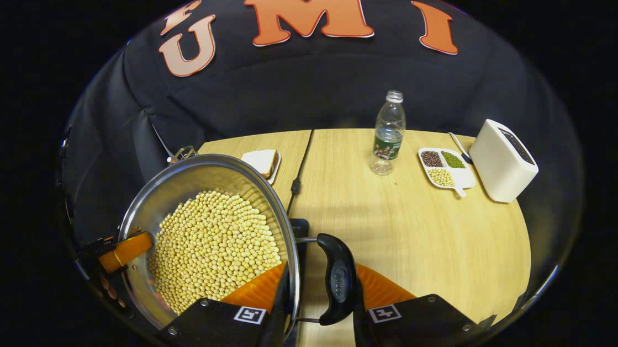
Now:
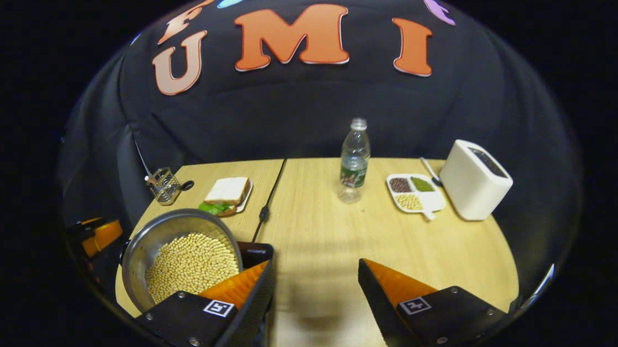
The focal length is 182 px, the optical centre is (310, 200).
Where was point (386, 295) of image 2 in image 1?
on the gripper
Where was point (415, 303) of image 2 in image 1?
on the gripper
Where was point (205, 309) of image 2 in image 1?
on the gripper
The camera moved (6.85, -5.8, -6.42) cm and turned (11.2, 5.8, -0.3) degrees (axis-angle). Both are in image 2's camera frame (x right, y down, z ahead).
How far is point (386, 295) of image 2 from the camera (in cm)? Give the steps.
In image 1: it moves with the camera, so can't triangulate
Depth ≈ 8.5 cm
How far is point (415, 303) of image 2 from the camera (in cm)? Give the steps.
In image 1: it moves with the camera, so can't triangulate
Depth ≈ 6.4 cm
